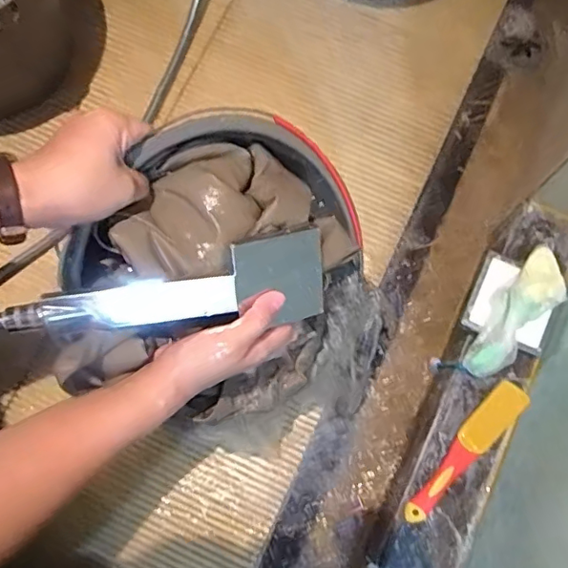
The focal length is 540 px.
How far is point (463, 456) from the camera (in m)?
0.531
